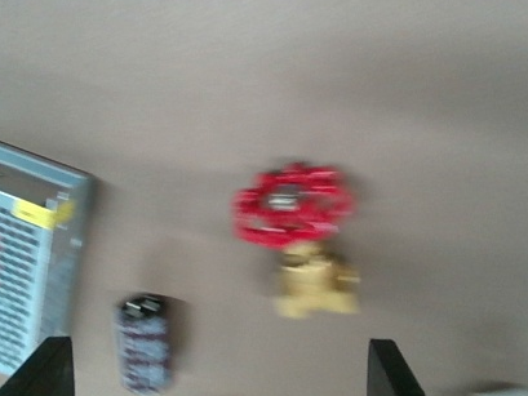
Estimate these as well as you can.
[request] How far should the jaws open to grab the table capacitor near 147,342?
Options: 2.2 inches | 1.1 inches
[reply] 1.1 inches
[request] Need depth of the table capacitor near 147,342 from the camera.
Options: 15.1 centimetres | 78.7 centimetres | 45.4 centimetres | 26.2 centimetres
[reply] 26.2 centimetres
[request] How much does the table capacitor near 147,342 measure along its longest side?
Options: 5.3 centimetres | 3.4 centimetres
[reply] 5.3 centimetres
